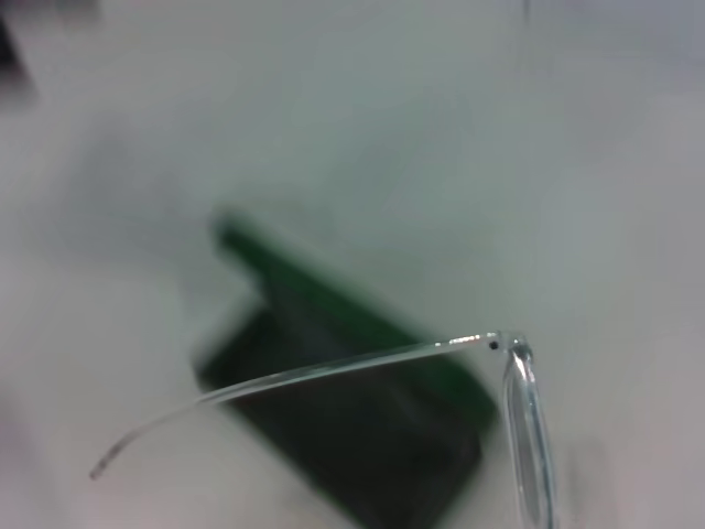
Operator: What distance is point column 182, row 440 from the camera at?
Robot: Approximately 14.5 in.
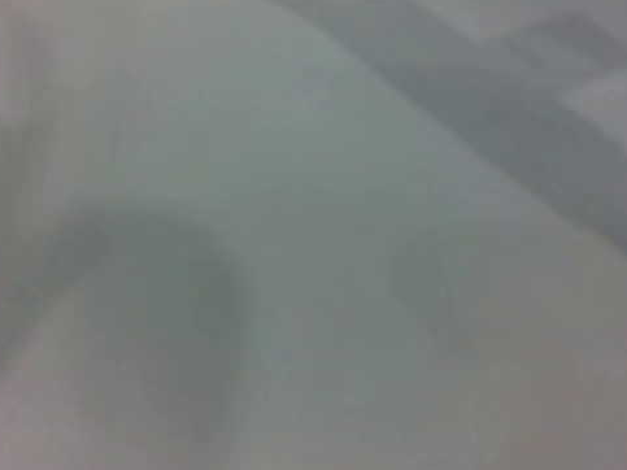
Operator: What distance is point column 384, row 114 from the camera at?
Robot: Approximately 13.8 in.
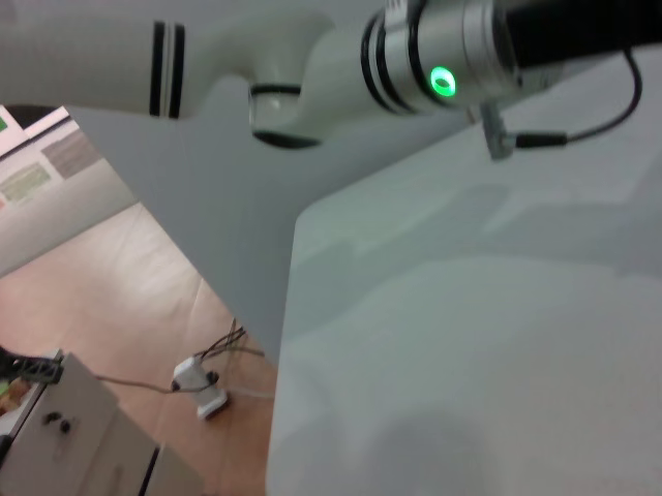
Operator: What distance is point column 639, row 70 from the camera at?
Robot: Approximately 23.3 in.
